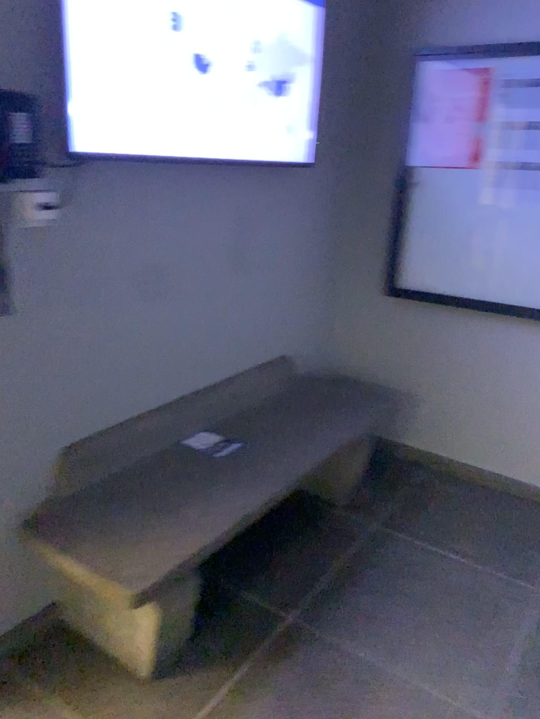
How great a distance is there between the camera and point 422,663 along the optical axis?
189 centimetres

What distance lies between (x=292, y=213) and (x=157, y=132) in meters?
1.05

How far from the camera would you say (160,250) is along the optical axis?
2.13 m

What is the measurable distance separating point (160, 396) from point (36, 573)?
2.41 ft

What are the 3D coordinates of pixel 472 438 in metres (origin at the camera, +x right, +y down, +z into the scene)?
(1.01, 0.43, 2.96)

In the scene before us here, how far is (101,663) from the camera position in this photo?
183cm

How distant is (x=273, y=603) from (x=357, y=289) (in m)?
1.65

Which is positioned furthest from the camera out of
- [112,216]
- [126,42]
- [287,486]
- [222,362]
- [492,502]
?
[492,502]

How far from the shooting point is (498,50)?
8.19 ft

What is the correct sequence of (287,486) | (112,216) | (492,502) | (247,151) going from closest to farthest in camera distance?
(112,216)
(287,486)
(247,151)
(492,502)

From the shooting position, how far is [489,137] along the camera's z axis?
102 inches

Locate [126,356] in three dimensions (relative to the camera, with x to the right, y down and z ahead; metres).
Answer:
(-0.50, 0.02, 2.09)

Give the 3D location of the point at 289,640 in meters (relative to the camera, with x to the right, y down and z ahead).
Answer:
(0.07, 0.95, 1.95)

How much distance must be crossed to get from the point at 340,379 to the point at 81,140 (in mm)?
1960

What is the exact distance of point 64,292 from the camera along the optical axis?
1.80m

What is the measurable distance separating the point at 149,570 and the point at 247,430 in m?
0.92

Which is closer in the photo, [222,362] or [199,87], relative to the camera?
[199,87]

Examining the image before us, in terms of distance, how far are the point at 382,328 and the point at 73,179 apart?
1.82m

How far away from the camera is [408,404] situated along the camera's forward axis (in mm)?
3121

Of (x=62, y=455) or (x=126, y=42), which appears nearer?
(x=126, y=42)

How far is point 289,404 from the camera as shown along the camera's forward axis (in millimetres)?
2695

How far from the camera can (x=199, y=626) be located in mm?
1985
